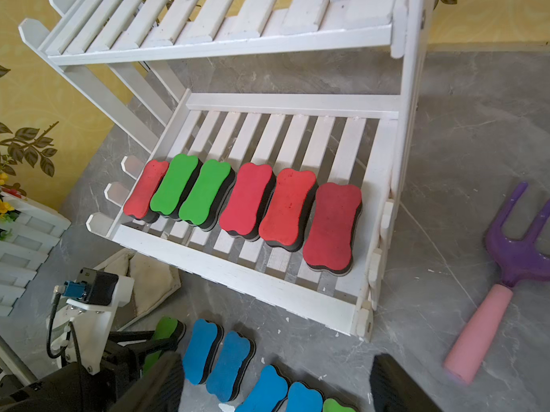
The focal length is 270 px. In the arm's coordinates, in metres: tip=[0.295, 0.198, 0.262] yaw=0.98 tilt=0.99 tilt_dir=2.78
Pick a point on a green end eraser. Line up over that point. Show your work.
Green end eraser: pixel (179, 178)
Where the gripper would land: (344, 368)
Gap right in the image ≈ -0.143 m
Gap up in the image ≈ 0.172 m
Image right, in the arm's axes = (cos(yaw), sin(yaw)) = (cos(0.98), sin(0.98)) = (0.557, 0.830)
Image up, in the arm's axes = (-sin(yaw), cos(yaw)) = (-0.830, 0.557)
Move = gap right · image right + gap up · image up = -0.143 · (0.557, 0.830) + 0.172 · (-0.830, 0.557) = (-0.222, -0.023) m
Goal = tip + move = (0.295, 0.198) + (-0.222, -0.023) = (0.073, 0.175) m
Distance to move = √((-0.222)² + (-0.023)²) = 0.223 m
Lined up before moving (within 0.02 m)? 0.223 ≥ 0.02, so no
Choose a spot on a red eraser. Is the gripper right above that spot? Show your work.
Red eraser: pixel (328, 255)
Where the gripper would land: (344, 368)
Gap right in the image ≈ 0.011 m (measured parallel to the ground, though from here the point appears left of the landing spot)
Gap up in the image ≈ 0.074 m
Image right, in the arm's axes = (cos(yaw), sin(yaw)) = (cos(0.98), sin(0.98)) = (0.557, 0.830)
Image up, in the arm's axes = (-sin(yaw), cos(yaw)) = (-0.830, 0.557)
Move = gap right · image right + gap up · image up = 0.011 · (0.557, 0.830) + 0.074 · (-0.830, 0.557) = (-0.055, 0.050) m
Goal = tip + move = (0.295, 0.198) + (-0.055, 0.050) = (0.240, 0.248) m
Distance to move = √((-0.055)² + 0.050²) = 0.074 m
Lined up (within 0.02 m)? 0.074 ≥ 0.02, so no
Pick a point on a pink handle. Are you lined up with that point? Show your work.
Pink handle: pixel (463, 361)
Where the gripper would land: (344, 368)
Gap right in the image ≈ 0.116 m
Gap up in the image ≈ 0.006 m
Image right, in the arm's axes = (cos(yaw), sin(yaw)) = (cos(0.98), sin(0.98)) = (0.557, 0.830)
Image up, in the arm's axes = (-sin(yaw), cos(yaw)) = (-0.830, 0.557)
Move = gap right · image right + gap up · image up = 0.116 · (0.557, 0.830) + 0.006 · (-0.830, 0.557) = (0.060, 0.100) m
Goal = tip + move = (0.295, 0.198) + (0.060, 0.100) = (0.355, 0.298) m
Distance to move = √(0.060² + 0.100²) = 0.117 m
Lined up (within 0.02 m)? 0.117 ≥ 0.02, so no
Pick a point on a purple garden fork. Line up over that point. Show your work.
Purple garden fork: pixel (522, 261)
Where the gripper would land: (344, 368)
Gap right in the image ≈ 0.199 m
Gap up in the image ≈ 0.095 m
Image right, in the arm's axes = (cos(yaw), sin(yaw)) = (cos(0.98), sin(0.98)) = (0.557, 0.830)
Image up, in the arm's axes = (-sin(yaw), cos(yaw)) = (-0.830, 0.557)
Move = gap right · image right + gap up · image up = 0.199 · (0.557, 0.830) + 0.095 · (-0.830, 0.557) = (0.032, 0.218) m
Goal = tip + move = (0.295, 0.198) + (0.032, 0.218) = (0.327, 0.416) m
Distance to move = √(0.032² + 0.218²) = 0.220 m
Lined up before moving (within 0.02 m)? 0.220 ≥ 0.02, so no
